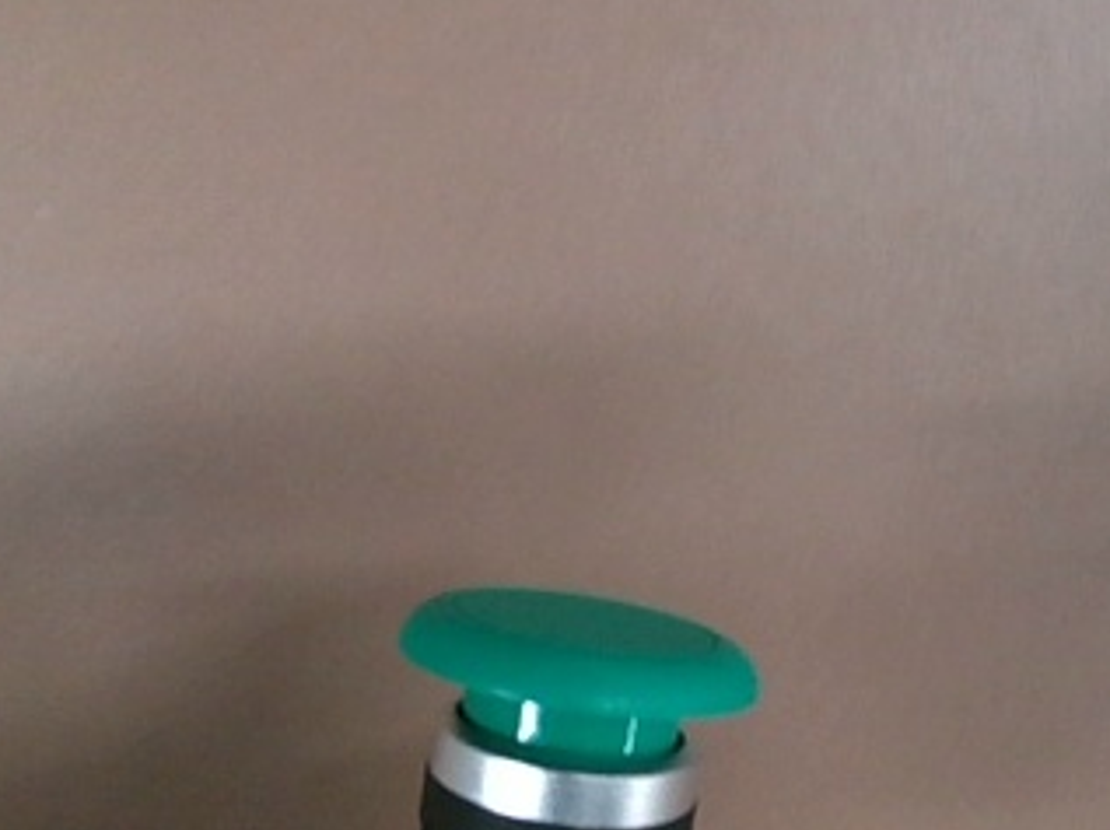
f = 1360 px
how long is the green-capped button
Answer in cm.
around 3.6 centimetres
